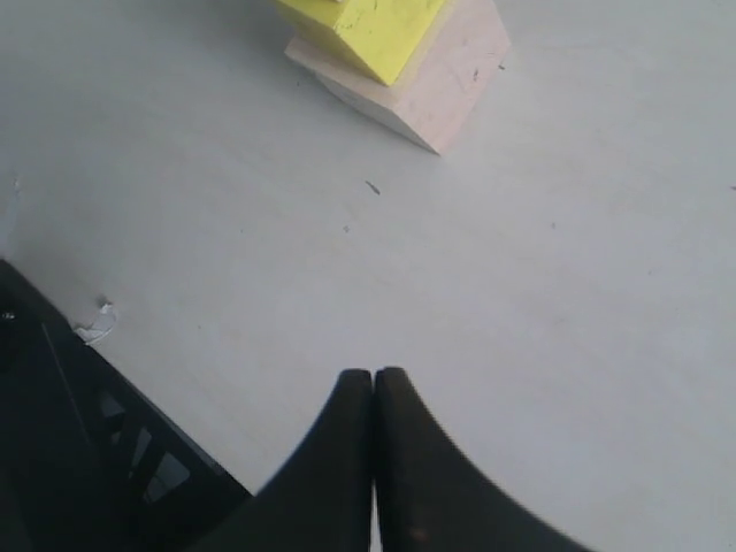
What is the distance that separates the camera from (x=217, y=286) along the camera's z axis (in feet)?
1.369

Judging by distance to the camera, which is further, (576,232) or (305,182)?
(305,182)

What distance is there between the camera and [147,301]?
1.461ft

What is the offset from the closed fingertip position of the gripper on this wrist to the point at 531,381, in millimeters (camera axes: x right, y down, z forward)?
(89, 36, 190)

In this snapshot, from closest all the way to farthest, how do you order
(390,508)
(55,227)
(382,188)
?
1. (390,508)
2. (382,188)
3. (55,227)

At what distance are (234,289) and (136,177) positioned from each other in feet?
0.470

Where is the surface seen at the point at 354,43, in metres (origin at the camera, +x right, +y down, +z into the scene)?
(-0.005, -0.091, 0.246)

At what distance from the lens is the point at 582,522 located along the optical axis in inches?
11.40

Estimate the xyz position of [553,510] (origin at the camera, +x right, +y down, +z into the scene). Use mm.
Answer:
(97, 133, 296)

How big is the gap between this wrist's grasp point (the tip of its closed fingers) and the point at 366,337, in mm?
239

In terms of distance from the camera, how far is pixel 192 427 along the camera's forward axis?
40.8 cm

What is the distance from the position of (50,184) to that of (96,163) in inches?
2.31

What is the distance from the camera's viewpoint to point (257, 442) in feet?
1.254

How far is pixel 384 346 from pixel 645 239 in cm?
15.8

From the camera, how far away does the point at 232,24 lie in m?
0.450

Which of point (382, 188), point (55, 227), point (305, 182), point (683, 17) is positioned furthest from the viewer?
point (55, 227)

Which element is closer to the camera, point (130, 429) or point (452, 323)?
point (452, 323)

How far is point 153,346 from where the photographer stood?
1.428ft

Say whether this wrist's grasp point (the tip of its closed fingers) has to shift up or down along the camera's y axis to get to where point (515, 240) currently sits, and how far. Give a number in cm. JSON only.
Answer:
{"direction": "up", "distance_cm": 4.1}

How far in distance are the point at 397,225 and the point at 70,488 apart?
36.6 centimetres

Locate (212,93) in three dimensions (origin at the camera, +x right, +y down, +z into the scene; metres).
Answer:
(-0.121, -0.126, 0.449)

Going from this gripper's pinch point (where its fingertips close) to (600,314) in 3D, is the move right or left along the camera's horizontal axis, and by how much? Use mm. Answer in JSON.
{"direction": "right", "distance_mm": 122}

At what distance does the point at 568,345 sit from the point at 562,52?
16.7 cm

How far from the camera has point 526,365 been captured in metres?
0.312

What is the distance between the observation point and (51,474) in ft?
1.585

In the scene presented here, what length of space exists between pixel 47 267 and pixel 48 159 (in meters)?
0.102
